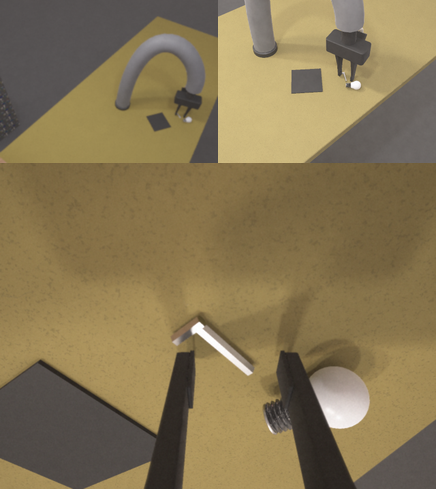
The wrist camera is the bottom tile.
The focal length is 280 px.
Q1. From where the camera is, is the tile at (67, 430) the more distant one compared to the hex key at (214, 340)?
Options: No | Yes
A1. Yes

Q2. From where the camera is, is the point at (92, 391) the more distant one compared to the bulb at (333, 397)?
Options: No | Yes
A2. Yes

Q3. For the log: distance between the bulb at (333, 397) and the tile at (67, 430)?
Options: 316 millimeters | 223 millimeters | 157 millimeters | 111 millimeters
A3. 157 millimeters

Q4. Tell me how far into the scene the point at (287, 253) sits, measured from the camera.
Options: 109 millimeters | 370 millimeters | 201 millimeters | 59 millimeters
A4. 109 millimeters

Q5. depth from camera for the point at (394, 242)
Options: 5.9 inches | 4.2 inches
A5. 4.2 inches

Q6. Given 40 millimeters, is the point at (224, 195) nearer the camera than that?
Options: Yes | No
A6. No

